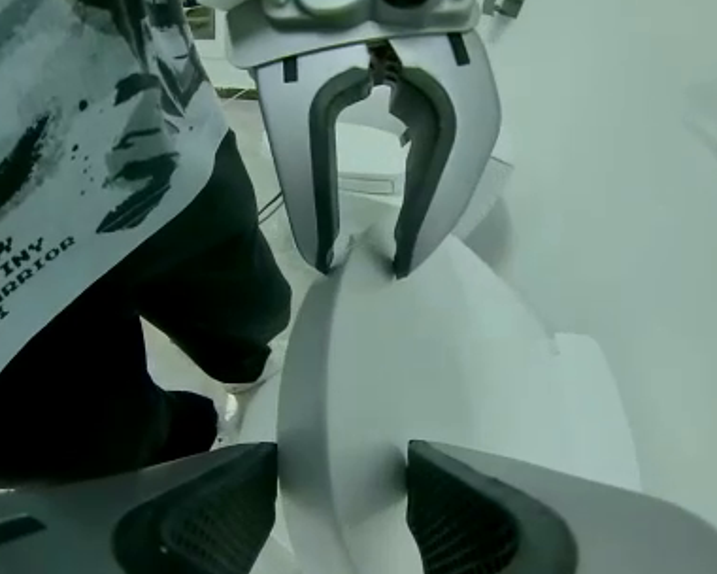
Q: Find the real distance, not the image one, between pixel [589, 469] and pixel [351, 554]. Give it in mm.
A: 497 mm
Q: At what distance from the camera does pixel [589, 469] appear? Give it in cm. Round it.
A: 33 cm
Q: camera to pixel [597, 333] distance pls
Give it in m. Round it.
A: 0.57 m
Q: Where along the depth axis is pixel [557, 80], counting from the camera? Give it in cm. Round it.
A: 70 cm
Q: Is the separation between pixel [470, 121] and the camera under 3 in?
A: Nope
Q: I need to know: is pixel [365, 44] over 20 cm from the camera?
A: Nope
